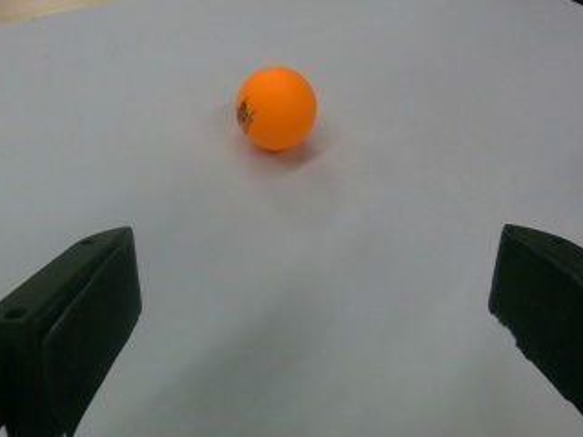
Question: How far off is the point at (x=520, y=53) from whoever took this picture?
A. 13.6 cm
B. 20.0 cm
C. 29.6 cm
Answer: C.

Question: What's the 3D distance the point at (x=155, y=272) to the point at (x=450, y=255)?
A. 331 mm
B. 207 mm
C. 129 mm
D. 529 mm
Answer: C.

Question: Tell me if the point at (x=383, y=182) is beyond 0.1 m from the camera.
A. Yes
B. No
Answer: A.

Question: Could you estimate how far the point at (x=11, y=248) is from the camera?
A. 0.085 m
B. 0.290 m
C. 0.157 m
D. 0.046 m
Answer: C.

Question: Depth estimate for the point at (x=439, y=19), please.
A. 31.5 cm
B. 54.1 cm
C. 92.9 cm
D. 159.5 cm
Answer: A.

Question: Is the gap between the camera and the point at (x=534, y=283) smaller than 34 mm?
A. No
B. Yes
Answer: A.

